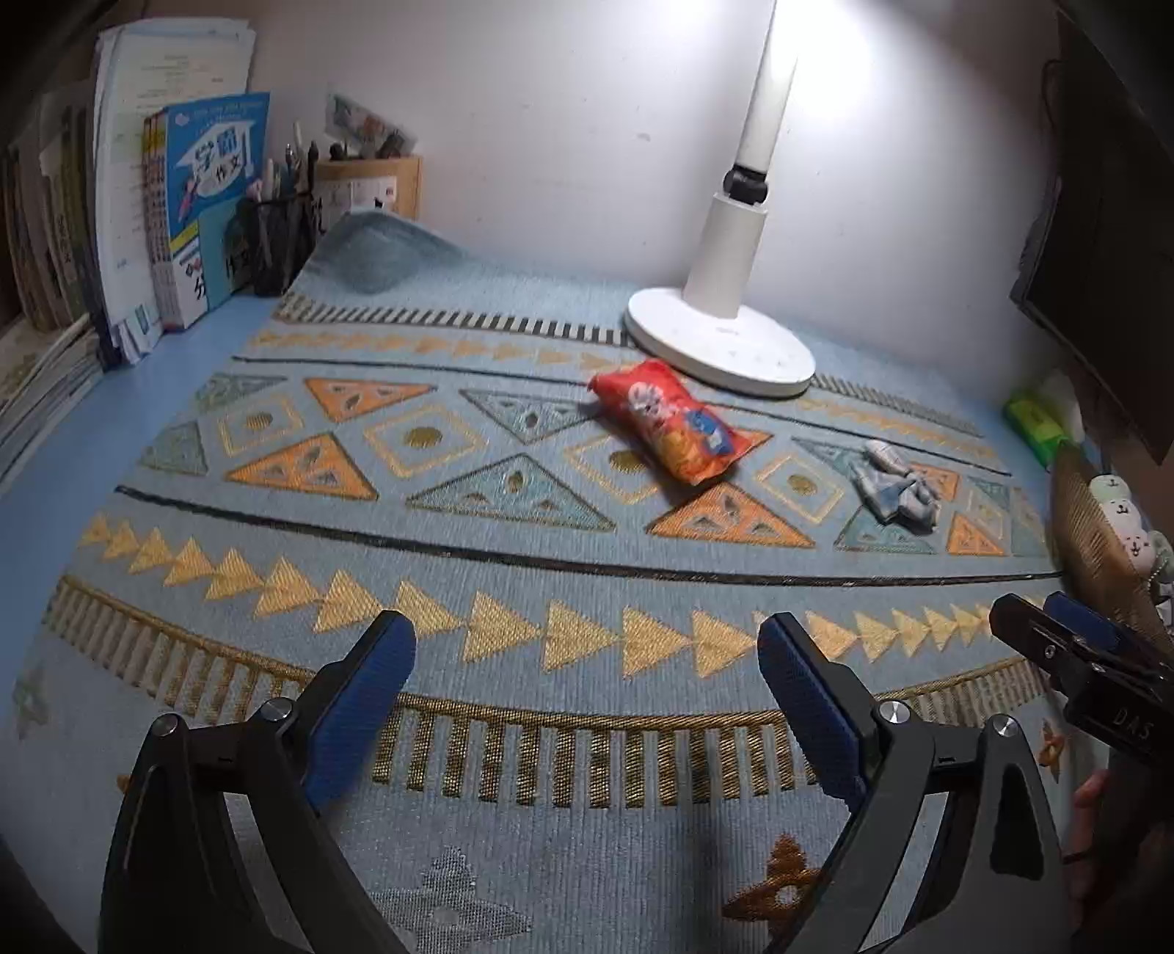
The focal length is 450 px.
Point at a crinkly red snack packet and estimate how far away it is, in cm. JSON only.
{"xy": [672, 420], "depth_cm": 19.9}
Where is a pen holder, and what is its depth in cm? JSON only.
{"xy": [283, 235], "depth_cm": 27.9}
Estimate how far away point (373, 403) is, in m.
0.214
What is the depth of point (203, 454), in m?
0.167
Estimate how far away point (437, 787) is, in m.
0.100
